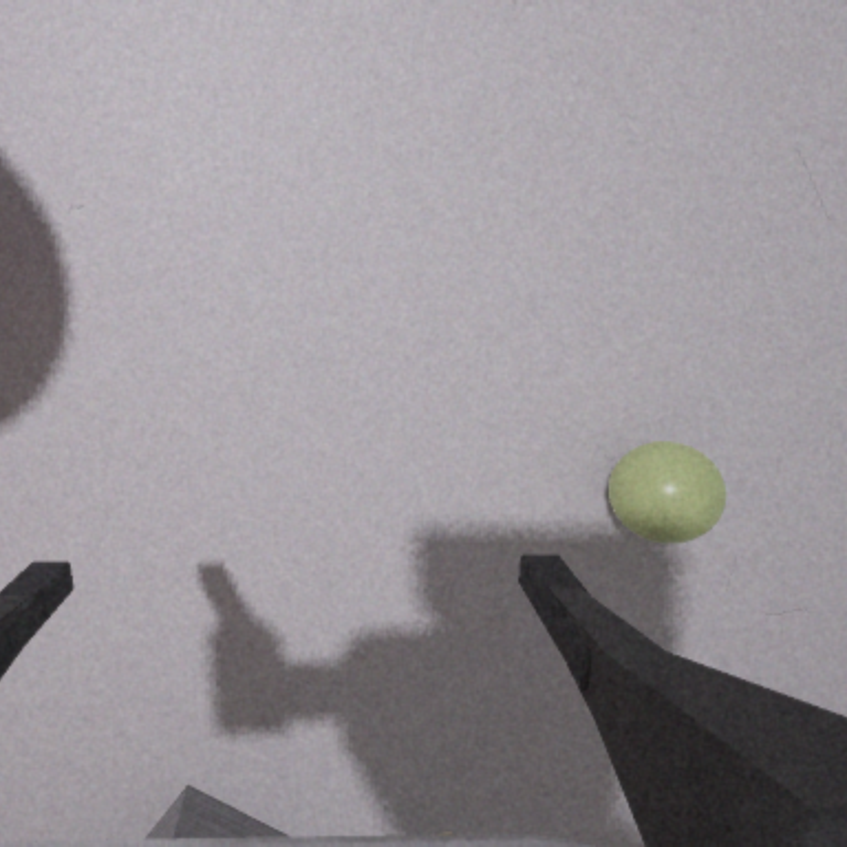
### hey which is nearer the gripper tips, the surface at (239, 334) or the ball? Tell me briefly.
The nearer one: the surface at (239, 334).

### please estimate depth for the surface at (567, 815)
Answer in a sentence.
That's 223 mm.

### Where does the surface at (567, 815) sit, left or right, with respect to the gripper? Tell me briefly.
My answer: right.

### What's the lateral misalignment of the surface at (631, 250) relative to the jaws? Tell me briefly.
95 mm to the right, approximately.

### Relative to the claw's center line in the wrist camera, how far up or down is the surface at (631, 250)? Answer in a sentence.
The surface at (631, 250) is 68 mm up.

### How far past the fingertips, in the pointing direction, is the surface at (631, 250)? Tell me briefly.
Estimated 66 mm.

